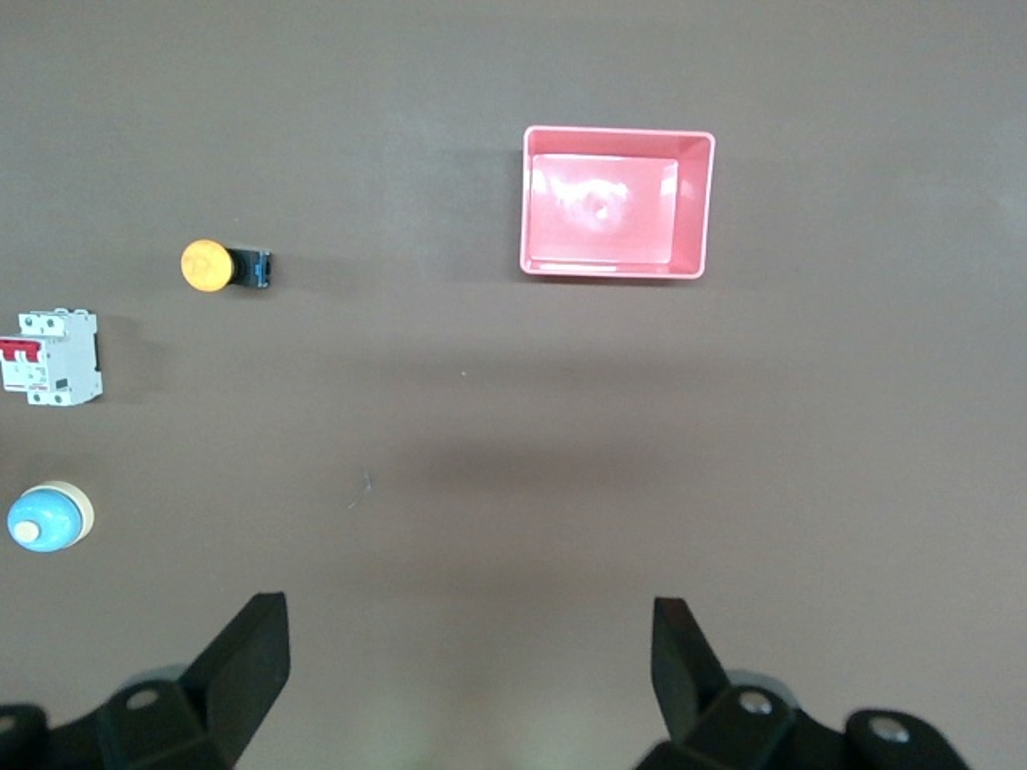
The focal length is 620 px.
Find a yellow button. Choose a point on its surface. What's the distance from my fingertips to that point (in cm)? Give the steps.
Where the fingertips would meet: at (476, 613), depth ≈ 16.4 cm
Yellow button: at (209, 265), depth ≈ 46.8 cm
Ahead = object depth - fingertip depth = 46.8 - 16.4 = 30.4 cm
Right of the fingertips ≈ -22.3 cm
Down from the fingertips ≈ -15.2 cm
Total distance = √(ahead² + right² + down²) = √(30.4² + (-22.3)² + (-15.2)²) = 40.7 cm
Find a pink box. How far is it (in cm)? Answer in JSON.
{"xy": [615, 196], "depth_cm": 53.9}
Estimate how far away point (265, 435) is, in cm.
57.8
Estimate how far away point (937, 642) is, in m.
0.64
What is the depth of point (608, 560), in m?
0.61
